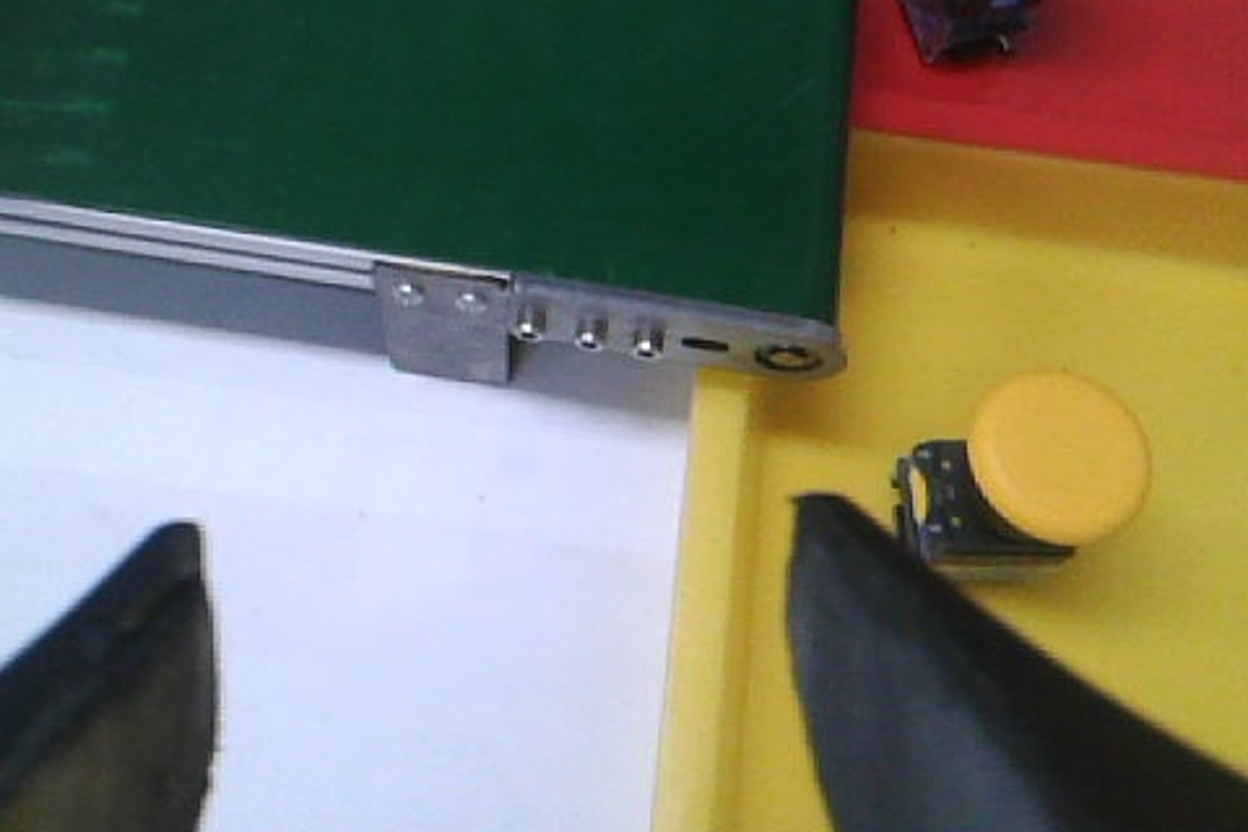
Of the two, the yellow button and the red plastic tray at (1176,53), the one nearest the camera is the yellow button.
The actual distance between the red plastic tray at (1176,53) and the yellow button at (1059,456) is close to 8 in.
